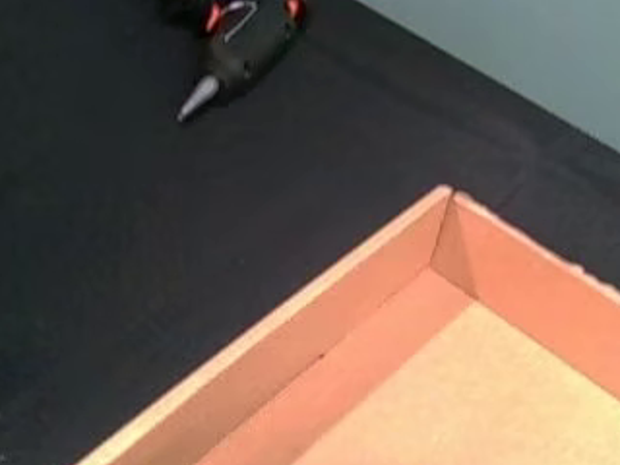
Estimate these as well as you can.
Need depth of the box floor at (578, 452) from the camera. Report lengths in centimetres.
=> 25.6 cm.
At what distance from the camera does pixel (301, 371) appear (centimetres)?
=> 26.3 cm.
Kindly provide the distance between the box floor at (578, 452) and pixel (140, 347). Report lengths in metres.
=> 0.156 m.
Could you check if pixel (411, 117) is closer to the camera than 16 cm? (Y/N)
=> N.
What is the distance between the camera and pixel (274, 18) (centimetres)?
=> 39.0 cm.
